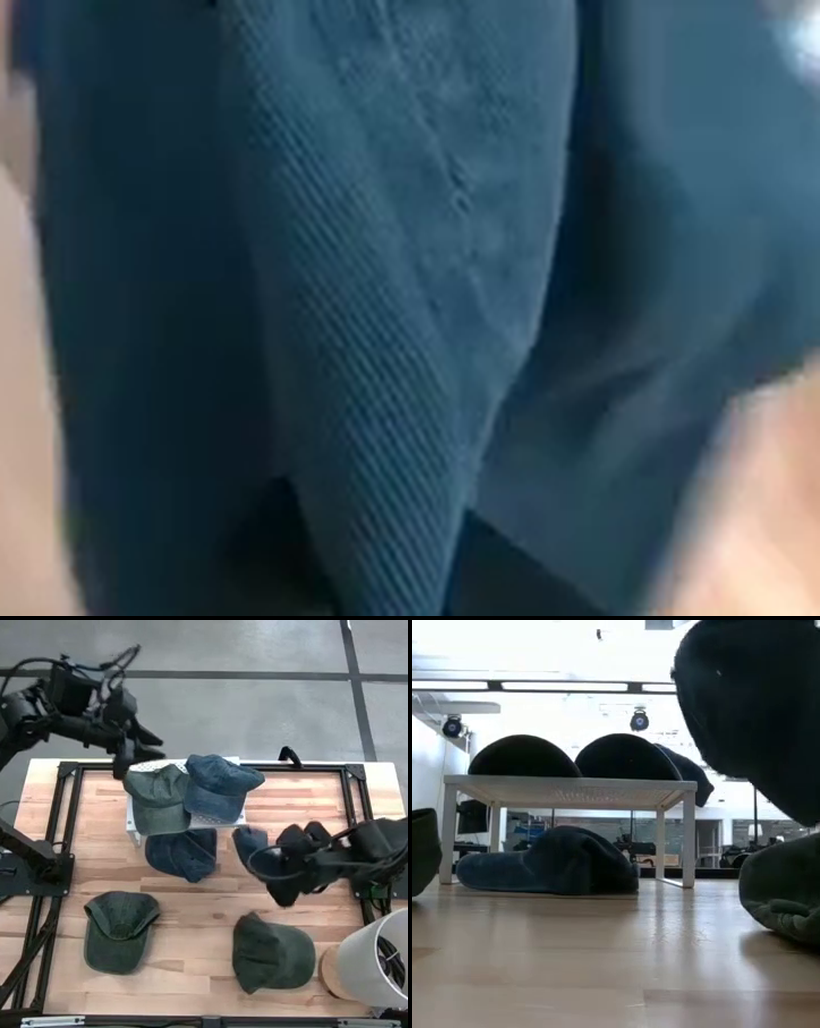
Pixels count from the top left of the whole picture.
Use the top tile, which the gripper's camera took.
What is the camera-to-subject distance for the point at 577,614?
0.080 m

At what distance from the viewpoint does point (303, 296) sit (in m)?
0.092

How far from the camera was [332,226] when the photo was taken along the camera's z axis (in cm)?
9.4

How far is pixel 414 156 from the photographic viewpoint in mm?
97

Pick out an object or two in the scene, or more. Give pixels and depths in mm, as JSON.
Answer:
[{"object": "blue hat", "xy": [357, 136], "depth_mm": 96}]

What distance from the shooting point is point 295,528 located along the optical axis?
0.300 ft

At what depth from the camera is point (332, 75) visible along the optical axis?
9.7cm

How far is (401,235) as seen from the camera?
9.5cm

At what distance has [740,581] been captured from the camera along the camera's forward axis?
36.5 centimetres
